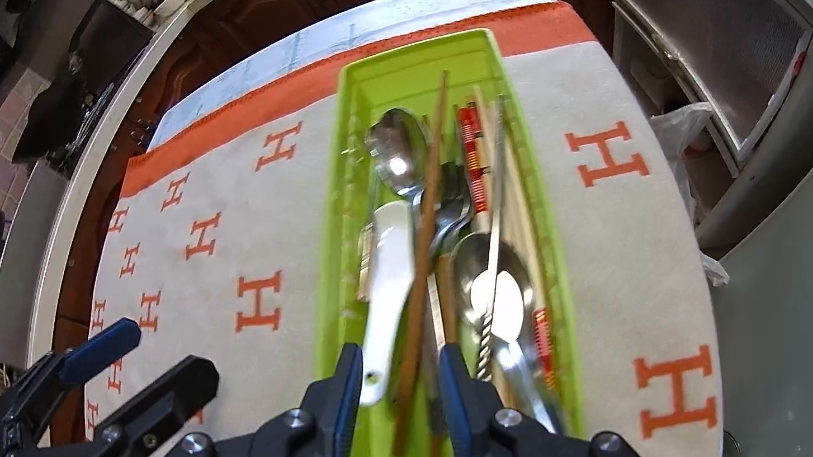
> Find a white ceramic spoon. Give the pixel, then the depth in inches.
(384, 282), 7.4 inches
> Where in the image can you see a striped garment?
not visible
